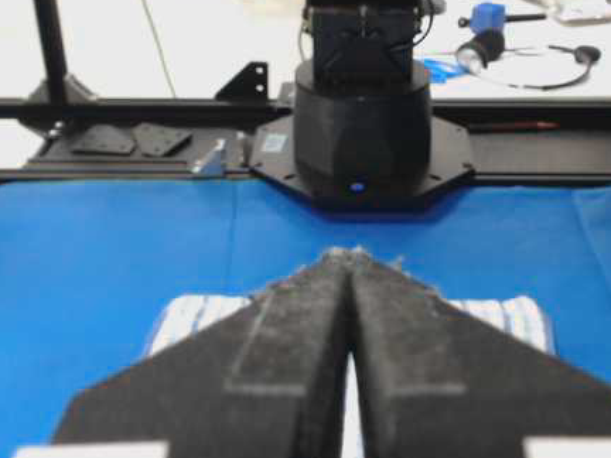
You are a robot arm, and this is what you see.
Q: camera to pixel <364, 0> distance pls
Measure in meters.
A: 0.700
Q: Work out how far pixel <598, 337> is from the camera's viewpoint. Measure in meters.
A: 0.619
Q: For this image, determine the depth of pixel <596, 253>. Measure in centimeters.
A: 71.1
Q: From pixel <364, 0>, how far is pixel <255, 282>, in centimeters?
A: 22.9
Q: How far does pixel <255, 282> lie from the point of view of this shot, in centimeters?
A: 68.2
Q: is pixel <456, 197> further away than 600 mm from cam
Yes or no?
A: yes
